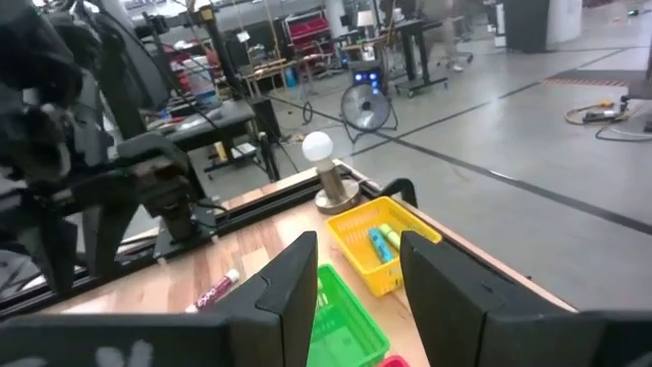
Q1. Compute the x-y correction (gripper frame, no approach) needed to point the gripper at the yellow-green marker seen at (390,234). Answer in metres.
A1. right by 0.087 metres, down by 0.196 metres

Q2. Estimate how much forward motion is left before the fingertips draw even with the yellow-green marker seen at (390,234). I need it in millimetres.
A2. 356 millimetres

